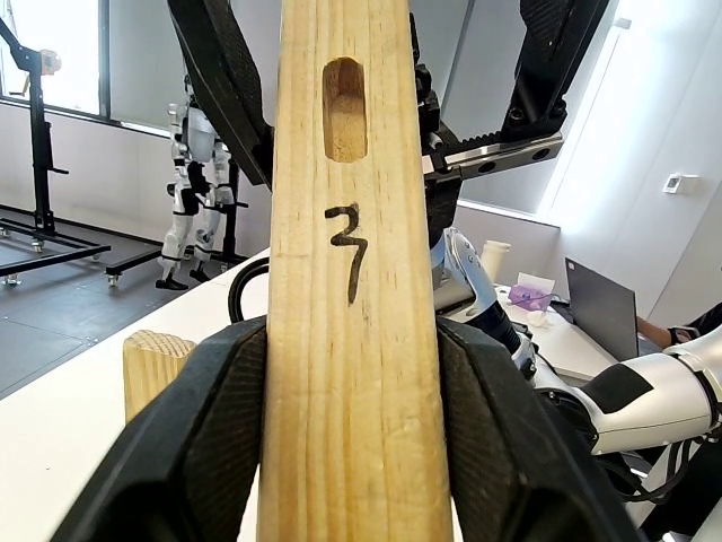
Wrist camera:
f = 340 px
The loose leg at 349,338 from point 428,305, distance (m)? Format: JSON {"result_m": 0.021}
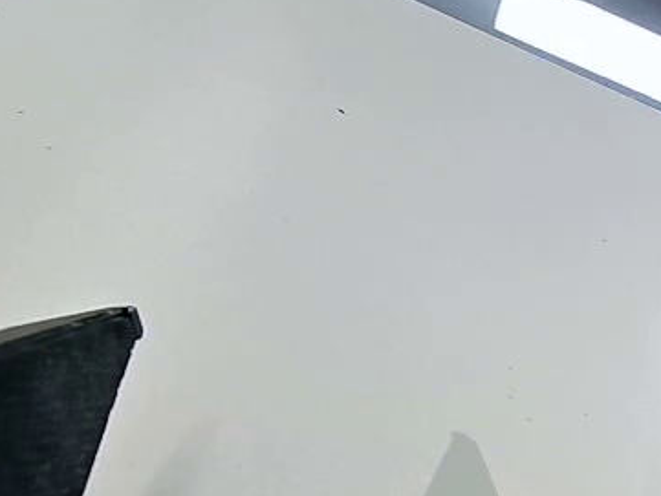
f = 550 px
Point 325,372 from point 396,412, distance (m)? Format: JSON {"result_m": 0.020}
